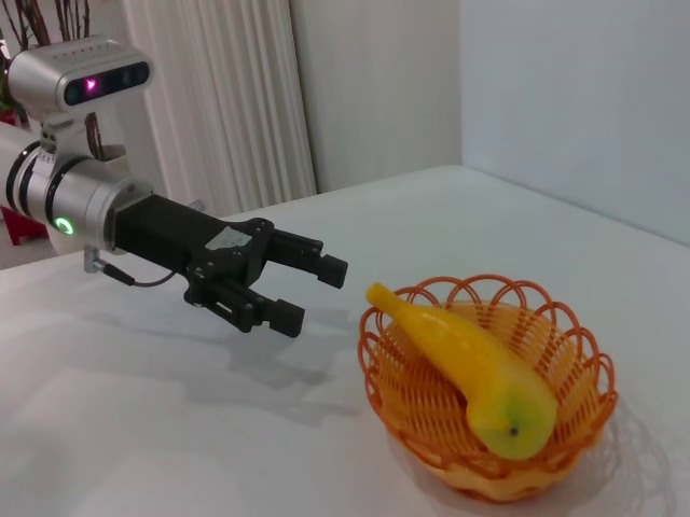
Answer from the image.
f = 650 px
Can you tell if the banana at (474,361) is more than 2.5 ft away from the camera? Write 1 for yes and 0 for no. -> 0
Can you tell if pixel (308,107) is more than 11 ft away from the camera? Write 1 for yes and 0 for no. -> 0
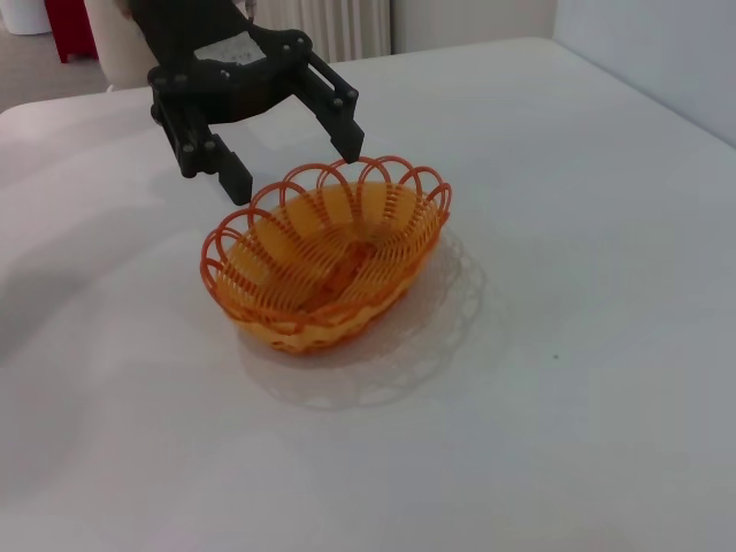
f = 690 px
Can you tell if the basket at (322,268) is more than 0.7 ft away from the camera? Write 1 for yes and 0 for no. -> 1
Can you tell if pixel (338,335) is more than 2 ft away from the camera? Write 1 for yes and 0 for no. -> 0
